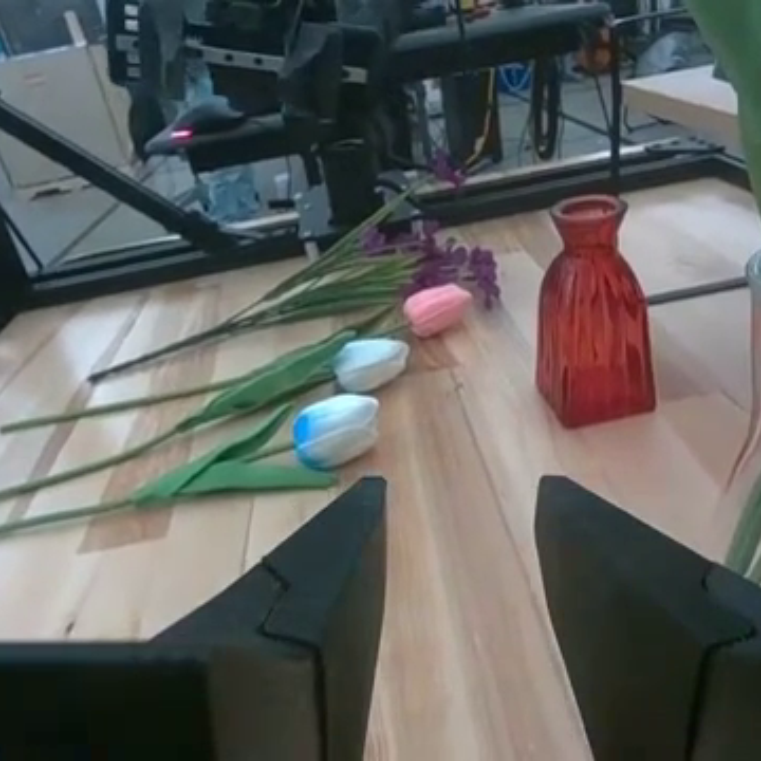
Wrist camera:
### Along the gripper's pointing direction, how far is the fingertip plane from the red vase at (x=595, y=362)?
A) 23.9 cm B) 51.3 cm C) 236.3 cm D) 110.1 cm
A

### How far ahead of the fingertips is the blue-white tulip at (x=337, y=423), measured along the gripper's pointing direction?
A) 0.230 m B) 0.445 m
A

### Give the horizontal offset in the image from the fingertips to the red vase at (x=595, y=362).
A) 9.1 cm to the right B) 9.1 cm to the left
A

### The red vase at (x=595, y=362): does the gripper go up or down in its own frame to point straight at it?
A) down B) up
A

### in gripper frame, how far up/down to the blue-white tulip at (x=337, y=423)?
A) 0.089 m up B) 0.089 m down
B

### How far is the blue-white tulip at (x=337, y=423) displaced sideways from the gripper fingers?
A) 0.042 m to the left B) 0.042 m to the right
A

